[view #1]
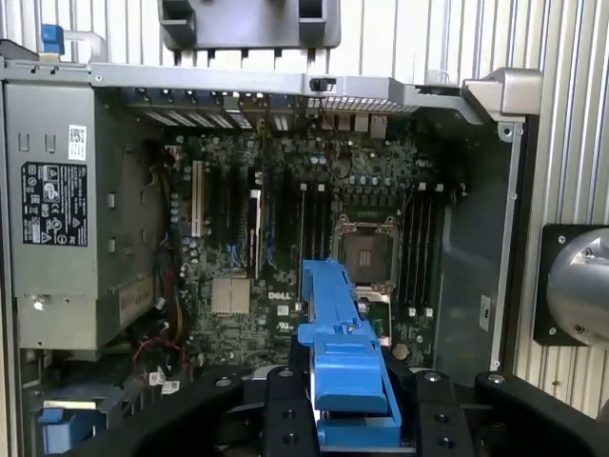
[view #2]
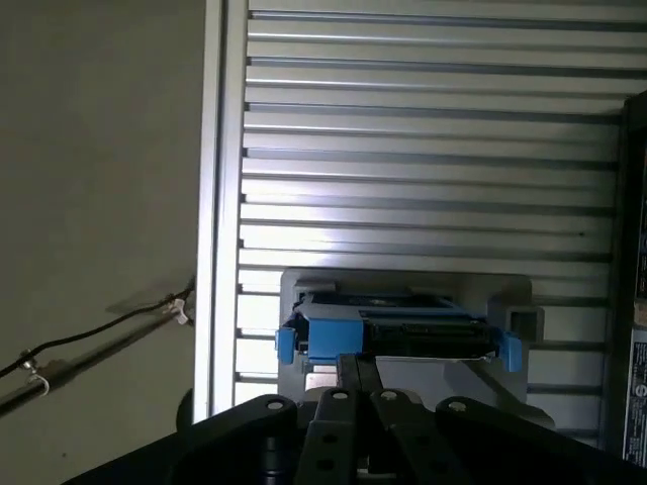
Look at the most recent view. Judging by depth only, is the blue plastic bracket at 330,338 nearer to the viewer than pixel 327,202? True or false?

True.

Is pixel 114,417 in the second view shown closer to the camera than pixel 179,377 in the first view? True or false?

False.

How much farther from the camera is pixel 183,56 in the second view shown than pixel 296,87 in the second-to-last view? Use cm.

87.5 cm.

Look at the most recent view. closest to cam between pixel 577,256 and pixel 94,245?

Pixel 577,256.

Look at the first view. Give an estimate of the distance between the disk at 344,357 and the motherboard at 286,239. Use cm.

33.4 cm.

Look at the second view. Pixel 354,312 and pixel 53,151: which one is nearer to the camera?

Pixel 354,312.

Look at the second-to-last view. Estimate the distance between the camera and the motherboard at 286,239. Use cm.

45.1 cm.

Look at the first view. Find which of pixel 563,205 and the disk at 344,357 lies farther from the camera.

Pixel 563,205.

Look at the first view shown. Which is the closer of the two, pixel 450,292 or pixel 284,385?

Pixel 284,385.

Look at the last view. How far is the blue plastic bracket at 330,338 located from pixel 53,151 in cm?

131.1 cm.

